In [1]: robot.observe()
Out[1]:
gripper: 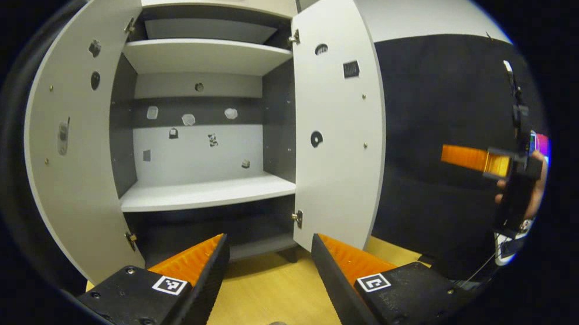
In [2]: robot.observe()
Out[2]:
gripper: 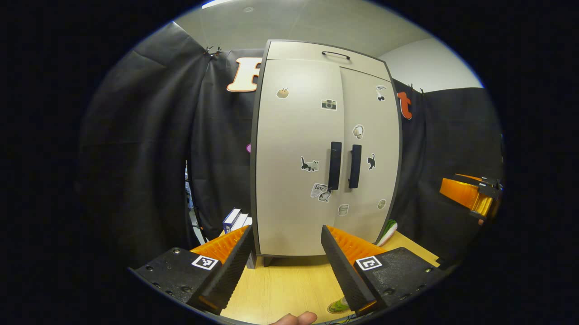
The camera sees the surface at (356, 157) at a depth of 35.8 centimeters.
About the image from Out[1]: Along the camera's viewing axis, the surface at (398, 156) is 89.1 centimeters out.
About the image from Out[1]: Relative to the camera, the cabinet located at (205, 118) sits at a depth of 59.3 centimeters.
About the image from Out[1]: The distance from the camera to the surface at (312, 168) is 43.5 centimeters.
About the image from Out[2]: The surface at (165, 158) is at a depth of 46.0 centimeters.
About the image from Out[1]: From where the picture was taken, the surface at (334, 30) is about 31.3 centimeters away.
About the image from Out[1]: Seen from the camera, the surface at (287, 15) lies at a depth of 41.0 centimeters.
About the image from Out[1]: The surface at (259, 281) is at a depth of 46.4 centimeters.
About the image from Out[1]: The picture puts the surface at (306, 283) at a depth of 45.6 centimeters.
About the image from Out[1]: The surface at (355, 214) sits 33.0 centimeters from the camera.
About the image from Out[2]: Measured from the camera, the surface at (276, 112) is 37.0 centimeters away.
